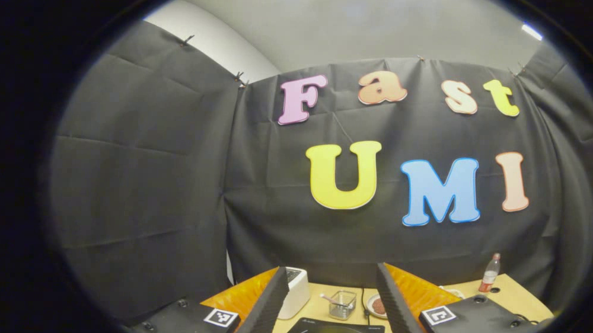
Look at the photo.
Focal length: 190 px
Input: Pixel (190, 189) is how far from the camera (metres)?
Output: The camera is 0.868 m from pixel (190, 189).
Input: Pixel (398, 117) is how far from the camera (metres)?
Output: The camera is 0.810 m from pixel (398, 117).
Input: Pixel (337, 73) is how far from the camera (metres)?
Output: The camera is 1.065 m from pixel (337, 73).
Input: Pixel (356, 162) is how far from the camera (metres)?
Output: The camera is 0.842 m from pixel (356, 162).
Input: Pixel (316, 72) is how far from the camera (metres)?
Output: The camera is 1.147 m from pixel (316, 72).
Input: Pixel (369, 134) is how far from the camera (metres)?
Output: The camera is 0.854 m from pixel (369, 134).
